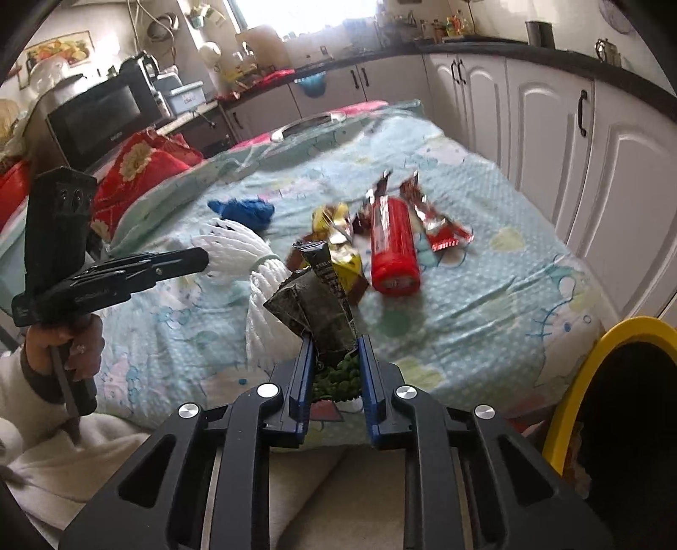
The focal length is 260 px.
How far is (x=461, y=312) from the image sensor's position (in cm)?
15.7

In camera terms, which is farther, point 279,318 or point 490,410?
point 279,318

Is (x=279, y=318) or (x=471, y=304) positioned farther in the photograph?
(x=471, y=304)

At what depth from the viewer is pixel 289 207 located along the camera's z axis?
1.039ft

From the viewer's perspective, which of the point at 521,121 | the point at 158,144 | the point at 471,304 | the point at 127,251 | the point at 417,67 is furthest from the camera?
the point at 417,67

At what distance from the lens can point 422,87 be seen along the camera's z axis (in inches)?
48.35

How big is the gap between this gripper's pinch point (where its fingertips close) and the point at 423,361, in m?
0.056

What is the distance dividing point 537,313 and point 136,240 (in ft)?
2.137

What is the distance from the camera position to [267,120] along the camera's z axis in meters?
1.376

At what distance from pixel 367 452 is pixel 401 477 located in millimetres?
38

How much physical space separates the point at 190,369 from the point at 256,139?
2.341 ft

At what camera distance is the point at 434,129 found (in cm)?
38.0

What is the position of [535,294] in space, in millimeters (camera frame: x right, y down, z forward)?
(142, 12, 146)

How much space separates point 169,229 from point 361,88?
4.632 feet

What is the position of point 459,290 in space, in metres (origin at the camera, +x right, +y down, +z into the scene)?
(0.086, 0.009, 0.169)

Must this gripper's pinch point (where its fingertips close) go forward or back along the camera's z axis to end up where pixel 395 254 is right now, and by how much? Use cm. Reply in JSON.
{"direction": "forward", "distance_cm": 4.9}

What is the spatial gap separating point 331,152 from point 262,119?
1.325 metres

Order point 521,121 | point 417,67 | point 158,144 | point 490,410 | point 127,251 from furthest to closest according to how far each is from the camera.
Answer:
point 417,67, point 521,121, point 158,144, point 127,251, point 490,410

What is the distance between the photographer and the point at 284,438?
6.4 centimetres

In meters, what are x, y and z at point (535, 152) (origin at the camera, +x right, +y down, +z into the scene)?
(0.665, -0.417, 0.602)

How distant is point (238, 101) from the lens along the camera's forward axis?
4.114ft

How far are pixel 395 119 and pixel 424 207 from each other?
1.073 ft

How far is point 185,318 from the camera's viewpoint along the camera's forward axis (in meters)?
0.234

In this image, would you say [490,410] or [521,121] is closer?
[490,410]

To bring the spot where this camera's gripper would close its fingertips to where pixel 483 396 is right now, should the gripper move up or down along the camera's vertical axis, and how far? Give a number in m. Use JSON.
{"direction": "down", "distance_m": 0.036}

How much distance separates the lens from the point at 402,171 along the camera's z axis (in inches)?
11.84

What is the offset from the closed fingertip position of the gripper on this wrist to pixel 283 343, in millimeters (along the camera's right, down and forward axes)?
(-32, 2, 19)
